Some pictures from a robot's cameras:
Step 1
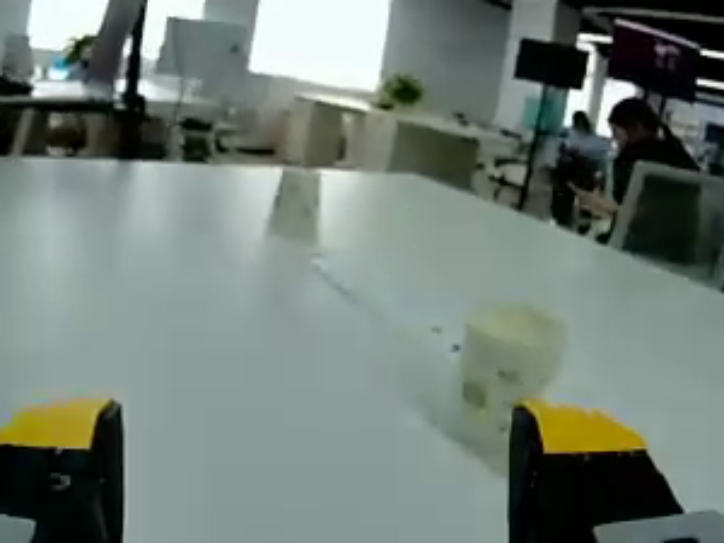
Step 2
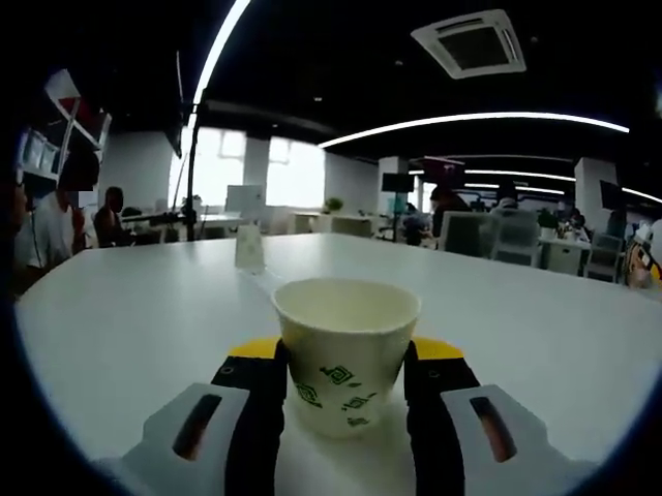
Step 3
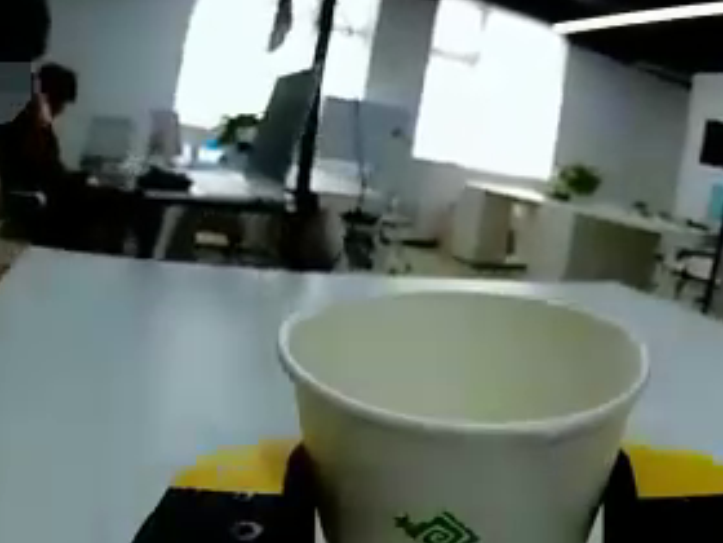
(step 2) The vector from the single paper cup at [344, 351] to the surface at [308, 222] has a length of 4.90m.
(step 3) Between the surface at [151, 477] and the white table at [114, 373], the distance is 0.16m.
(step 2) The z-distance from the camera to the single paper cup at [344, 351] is 0.08m.
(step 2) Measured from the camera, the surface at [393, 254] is 0.65m away.
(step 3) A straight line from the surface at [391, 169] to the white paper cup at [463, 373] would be 5.31m long.
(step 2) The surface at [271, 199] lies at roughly 5.20m from the camera.
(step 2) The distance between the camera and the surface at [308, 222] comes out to 4.89m.
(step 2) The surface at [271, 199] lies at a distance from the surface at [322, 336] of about 5.51m.
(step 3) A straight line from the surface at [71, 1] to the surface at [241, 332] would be 4.97m long.
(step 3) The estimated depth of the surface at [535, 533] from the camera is 0.09m.
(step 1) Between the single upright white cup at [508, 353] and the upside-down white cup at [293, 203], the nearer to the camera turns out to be the single upright white cup.
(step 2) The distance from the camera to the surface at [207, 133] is 3.83m.
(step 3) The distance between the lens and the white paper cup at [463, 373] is 0.13m.
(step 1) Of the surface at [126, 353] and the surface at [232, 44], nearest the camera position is the surface at [126, 353].
